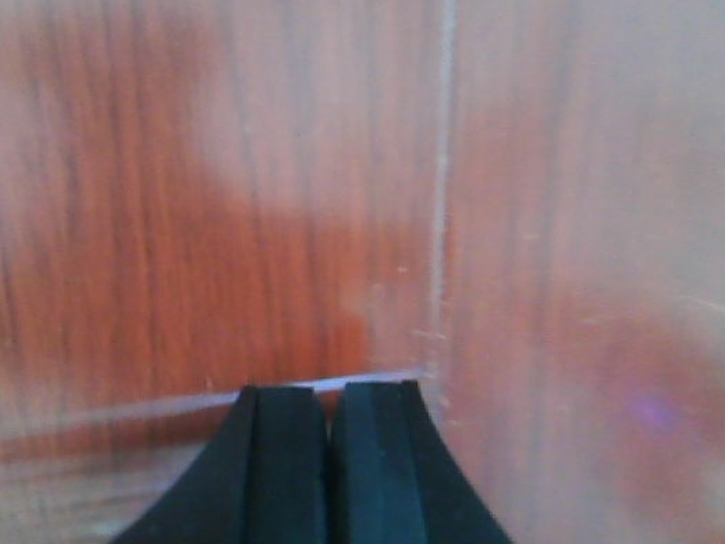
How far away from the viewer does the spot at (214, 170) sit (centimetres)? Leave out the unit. 10.7
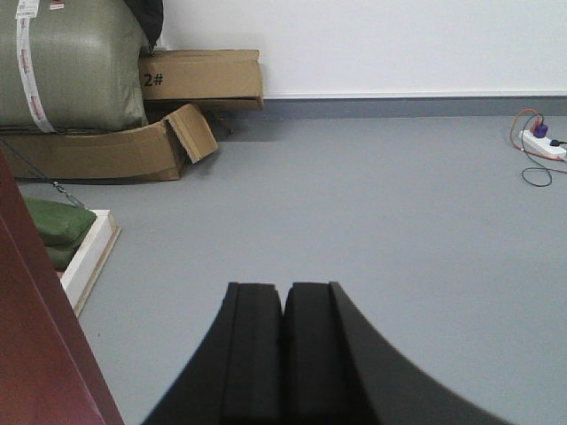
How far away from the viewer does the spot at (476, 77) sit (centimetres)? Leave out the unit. 214.0
